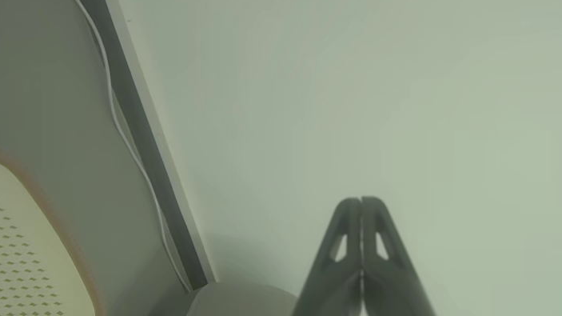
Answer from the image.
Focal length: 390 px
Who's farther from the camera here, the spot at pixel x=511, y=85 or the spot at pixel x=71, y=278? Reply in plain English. The farther one is the spot at pixel x=511, y=85.
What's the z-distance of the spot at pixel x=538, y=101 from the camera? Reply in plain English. The depth is 634 mm.
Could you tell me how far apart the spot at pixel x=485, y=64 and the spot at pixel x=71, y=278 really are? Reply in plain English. Best guess: 693 mm.
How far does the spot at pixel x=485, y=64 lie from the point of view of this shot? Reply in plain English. Estimated at 637 mm.
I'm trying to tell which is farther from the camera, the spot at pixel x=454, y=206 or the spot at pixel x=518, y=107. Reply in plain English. The spot at pixel x=454, y=206 is more distant.
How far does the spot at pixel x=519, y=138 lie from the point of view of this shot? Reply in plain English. The spot at pixel x=519, y=138 sits about 674 mm away.
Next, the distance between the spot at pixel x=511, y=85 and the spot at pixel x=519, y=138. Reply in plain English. I get 110 mm.
